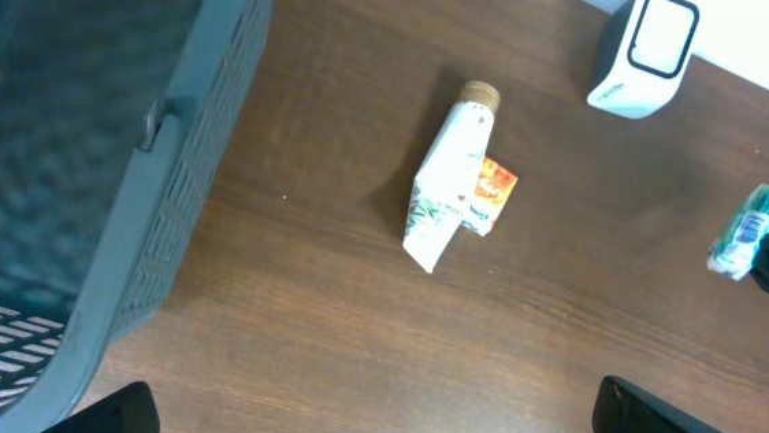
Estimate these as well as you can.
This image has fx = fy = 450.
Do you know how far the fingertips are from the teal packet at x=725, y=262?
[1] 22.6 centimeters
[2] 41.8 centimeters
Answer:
2
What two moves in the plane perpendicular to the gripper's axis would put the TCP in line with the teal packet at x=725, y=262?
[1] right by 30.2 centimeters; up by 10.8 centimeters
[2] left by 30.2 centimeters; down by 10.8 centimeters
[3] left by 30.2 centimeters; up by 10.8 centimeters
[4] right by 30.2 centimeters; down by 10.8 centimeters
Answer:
4
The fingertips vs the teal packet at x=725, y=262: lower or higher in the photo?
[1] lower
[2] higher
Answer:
1
